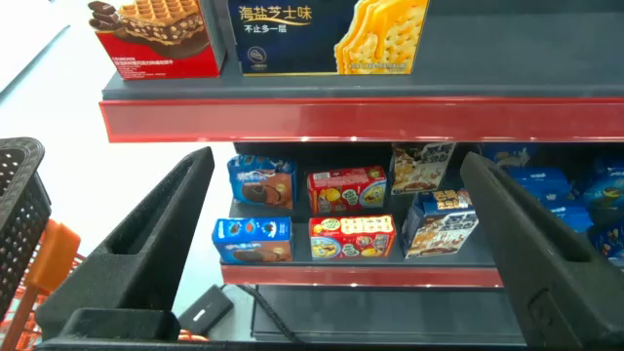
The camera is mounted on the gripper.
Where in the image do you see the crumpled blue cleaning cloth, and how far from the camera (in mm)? I don't see any crumpled blue cleaning cloth in this image.
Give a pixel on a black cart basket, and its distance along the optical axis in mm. <20, 224>, 307 millimeters
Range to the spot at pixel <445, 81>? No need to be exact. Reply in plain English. The spot at pixel <445, 81> is at a depth of 270 millimeters.
